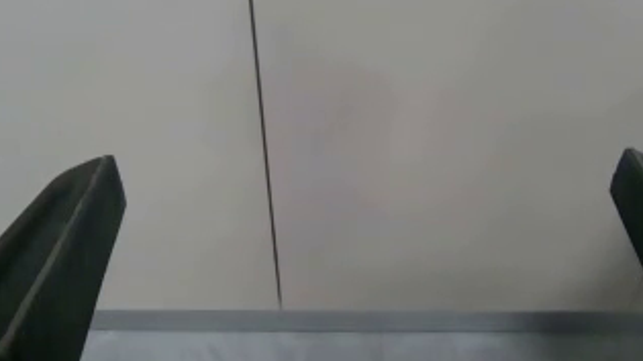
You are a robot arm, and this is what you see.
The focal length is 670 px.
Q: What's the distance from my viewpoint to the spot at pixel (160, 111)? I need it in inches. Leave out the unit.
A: 23.9
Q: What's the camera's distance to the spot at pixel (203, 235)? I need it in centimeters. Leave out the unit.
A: 72.2
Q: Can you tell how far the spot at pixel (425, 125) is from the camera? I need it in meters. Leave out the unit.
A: 0.613
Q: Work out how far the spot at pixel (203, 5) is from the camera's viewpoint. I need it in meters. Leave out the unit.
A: 0.533
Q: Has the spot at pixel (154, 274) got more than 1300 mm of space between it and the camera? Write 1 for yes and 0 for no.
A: 0
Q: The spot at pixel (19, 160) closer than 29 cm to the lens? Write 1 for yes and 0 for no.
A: 0
